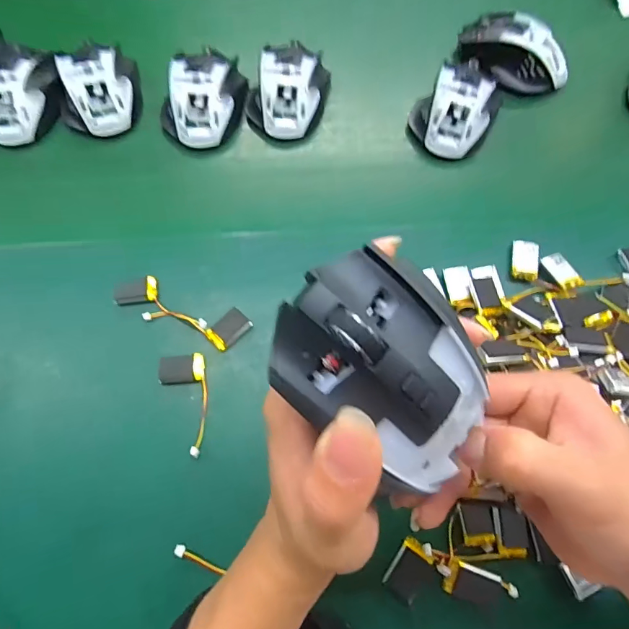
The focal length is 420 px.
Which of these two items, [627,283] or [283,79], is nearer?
[627,283]

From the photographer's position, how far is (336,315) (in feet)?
0.440

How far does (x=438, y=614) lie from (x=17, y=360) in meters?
0.346

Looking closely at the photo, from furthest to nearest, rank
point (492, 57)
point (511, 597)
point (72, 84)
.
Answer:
1. point (492, 57)
2. point (72, 84)
3. point (511, 597)

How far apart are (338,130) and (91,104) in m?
0.237

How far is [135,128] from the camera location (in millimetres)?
413

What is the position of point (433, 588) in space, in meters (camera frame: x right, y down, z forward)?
(0.076, 0.175, 0.268)

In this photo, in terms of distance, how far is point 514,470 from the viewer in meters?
0.158

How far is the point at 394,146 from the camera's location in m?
0.417

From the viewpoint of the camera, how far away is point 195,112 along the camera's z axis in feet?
1.308

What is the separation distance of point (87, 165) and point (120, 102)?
2.68 inches

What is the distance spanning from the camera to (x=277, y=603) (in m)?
0.185

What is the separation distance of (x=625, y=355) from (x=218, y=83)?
0.407 m

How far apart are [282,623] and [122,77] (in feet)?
1.504

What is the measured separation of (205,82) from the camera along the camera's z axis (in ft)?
1.280

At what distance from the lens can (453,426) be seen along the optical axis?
0.150 m

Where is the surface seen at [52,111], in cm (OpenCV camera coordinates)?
(-25.4, -19.6, 40.7)

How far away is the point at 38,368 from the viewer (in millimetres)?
317

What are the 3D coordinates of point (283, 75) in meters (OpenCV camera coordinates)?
(-0.029, -0.225, 0.396)

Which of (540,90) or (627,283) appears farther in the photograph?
(540,90)

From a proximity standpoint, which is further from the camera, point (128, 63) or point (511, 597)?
point (128, 63)

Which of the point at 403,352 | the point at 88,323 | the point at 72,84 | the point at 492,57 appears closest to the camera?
the point at 403,352

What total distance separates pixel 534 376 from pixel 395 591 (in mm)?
167
